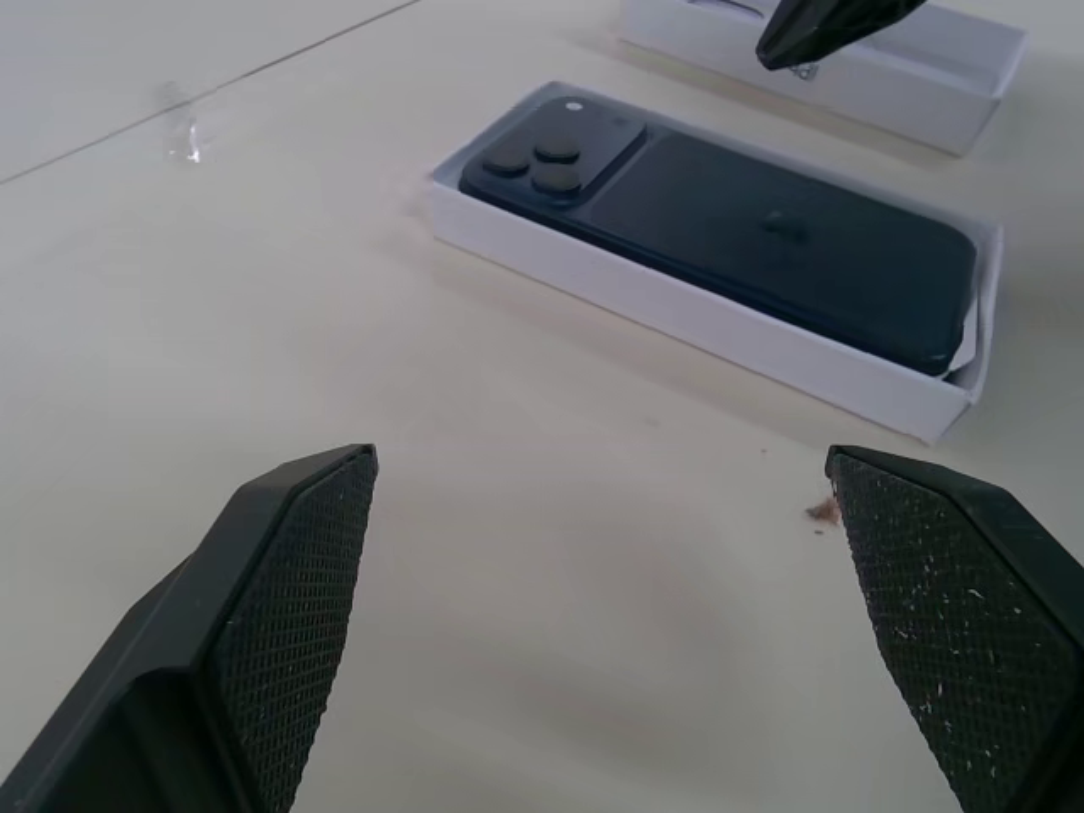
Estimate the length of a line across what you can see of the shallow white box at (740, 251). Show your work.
True size ≈ 18.2 cm
Edge pixels: (463, 148), (990, 345)
Apparent size = √((990 - 463)² + (345 - 148)²) = 563 px
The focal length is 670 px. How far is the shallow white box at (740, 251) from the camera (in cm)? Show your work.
Distance = focal length × true size / apparent size = 670 × 18.2 / 563 = 21.7 cm
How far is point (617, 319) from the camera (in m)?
0.218
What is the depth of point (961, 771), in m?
0.070
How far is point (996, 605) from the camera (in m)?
0.065
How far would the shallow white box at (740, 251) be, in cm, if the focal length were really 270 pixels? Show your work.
Distance = focal length × true size / apparent size = 270 × 18.2 / 563 = 8.7 cm
